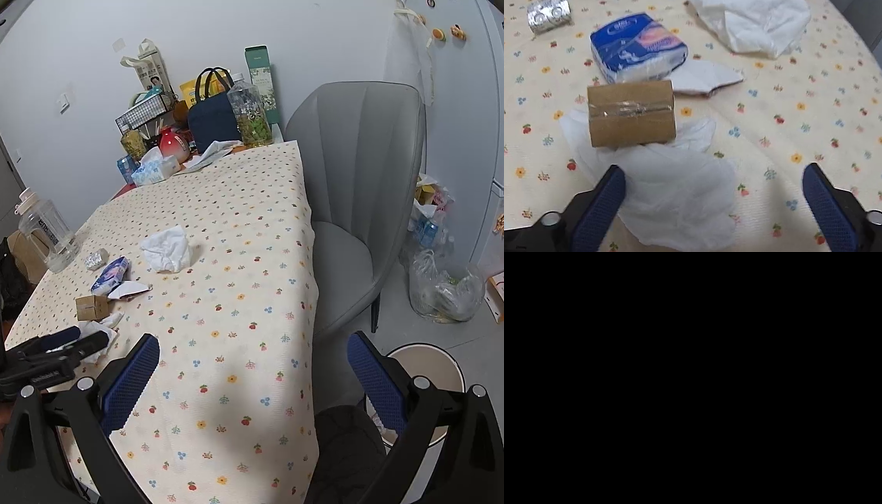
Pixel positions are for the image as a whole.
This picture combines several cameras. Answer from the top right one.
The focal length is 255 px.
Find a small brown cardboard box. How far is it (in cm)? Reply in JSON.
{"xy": [631, 112], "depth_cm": 12.3}
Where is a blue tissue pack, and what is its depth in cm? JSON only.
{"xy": [638, 47], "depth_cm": 15.9}
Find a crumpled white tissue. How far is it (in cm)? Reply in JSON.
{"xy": [679, 198], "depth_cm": 11.4}
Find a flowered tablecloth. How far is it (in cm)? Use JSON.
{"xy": [815, 90], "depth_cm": 20.5}
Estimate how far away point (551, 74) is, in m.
0.170
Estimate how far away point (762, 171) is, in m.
0.150
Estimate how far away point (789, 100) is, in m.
0.192
